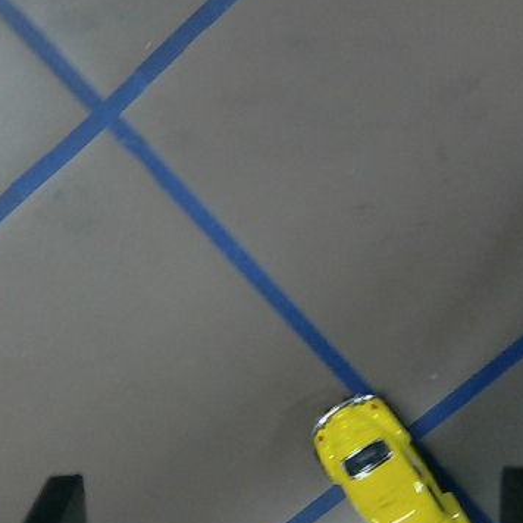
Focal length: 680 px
Operator: Euclidean distance, fingertips → the yellow beetle car? Tell me briefly.
Robot: The yellow beetle car is 21.0 cm away.
